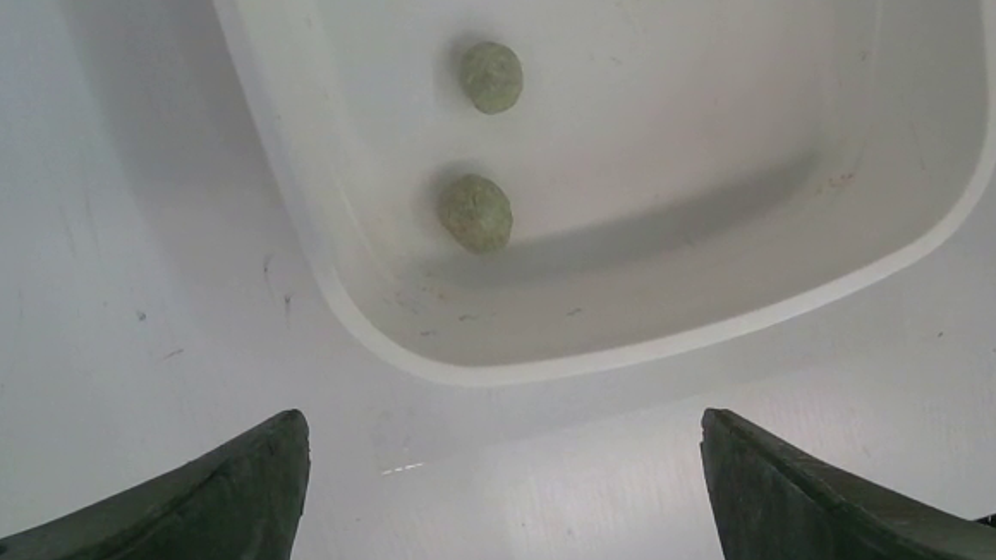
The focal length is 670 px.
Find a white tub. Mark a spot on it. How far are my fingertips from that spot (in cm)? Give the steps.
Where the fingertips would meet: pixel (503, 426), depth ≈ 14.9 cm
White tub: pixel (758, 117), depth ≈ 32.2 cm
Ahead = object depth − fingertip depth = 32.2 − 14.9 = 17.3 cm
Right of the fingertips ≈ 12.1 cm
Down from the fingertips ≈ -12.8 cm
Distance = √(ahead² + right² + down²) = √(17.3² + 12.1² + (-12.8)²) = 24.7 cm
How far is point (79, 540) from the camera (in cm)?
7.9
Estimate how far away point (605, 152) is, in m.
0.317
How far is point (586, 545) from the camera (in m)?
0.347
